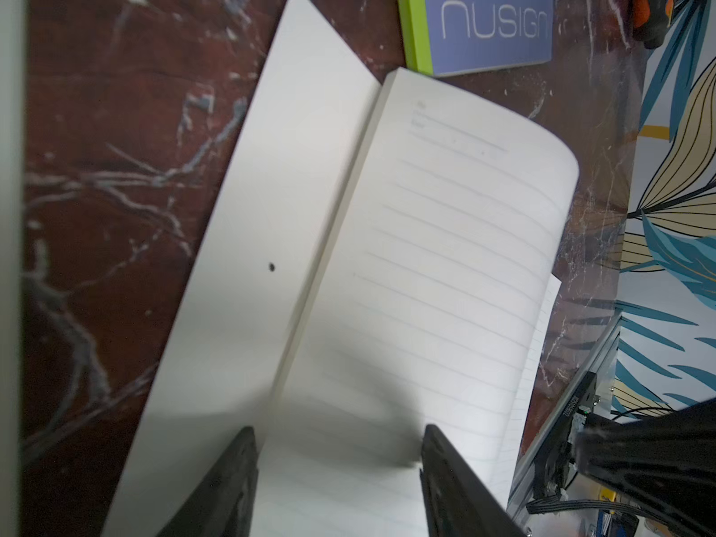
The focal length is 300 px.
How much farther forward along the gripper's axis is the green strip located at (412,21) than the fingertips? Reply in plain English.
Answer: To be level with the green strip located at (412,21), the gripper must still advance 7.9 cm.
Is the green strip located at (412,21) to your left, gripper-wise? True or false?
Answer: False.
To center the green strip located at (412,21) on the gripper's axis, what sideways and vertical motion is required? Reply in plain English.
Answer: The in-plane displacement from the gripper axis to the green strip located at (412,21) amounts to 2.8 cm to the right and 11.5 cm up.
